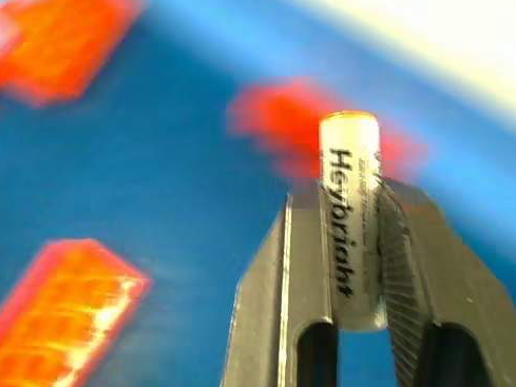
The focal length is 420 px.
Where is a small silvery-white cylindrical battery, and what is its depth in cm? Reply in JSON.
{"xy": [348, 133], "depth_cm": 9.2}
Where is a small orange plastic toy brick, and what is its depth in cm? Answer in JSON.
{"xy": [41, 345], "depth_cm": 15.5}
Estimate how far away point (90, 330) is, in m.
0.157
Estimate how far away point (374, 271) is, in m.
0.088
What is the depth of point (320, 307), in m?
0.060
